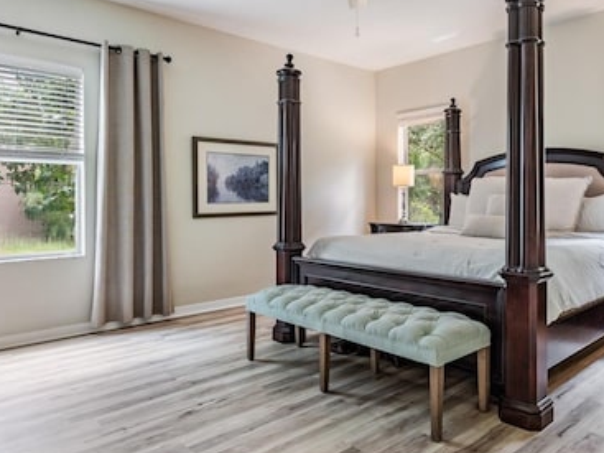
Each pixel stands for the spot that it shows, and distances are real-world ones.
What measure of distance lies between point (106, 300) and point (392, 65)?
4224 millimetres

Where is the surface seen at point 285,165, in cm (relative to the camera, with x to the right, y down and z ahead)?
(-10, -46, 389)

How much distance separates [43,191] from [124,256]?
799mm

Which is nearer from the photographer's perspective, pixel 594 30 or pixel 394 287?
pixel 394 287

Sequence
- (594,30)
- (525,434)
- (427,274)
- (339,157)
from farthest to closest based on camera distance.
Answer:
(339,157)
(594,30)
(427,274)
(525,434)

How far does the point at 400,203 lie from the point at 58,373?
13.6ft

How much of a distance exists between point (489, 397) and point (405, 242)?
112cm

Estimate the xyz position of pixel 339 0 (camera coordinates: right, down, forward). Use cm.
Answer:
(34, -192, 428)

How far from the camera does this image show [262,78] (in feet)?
18.2

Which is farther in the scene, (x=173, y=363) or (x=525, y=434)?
(x=173, y=363)

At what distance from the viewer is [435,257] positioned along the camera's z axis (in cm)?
297

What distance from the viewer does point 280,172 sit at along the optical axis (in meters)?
3.91

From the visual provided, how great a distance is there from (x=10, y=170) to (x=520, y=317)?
13.0 ft

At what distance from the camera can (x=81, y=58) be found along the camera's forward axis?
4.49m

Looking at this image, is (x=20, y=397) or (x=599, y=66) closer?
(x=20, y=397)

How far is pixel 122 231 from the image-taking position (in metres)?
4.59

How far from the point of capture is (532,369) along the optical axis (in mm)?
2313

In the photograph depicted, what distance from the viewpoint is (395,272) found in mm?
3119

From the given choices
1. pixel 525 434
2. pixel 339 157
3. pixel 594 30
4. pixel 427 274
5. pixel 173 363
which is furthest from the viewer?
pixel 339 157

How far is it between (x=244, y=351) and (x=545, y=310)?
2.18m

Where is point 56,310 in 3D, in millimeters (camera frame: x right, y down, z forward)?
(-1956, 680, 4467)

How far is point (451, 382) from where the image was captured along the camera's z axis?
9.79 feet

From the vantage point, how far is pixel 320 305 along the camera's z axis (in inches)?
118
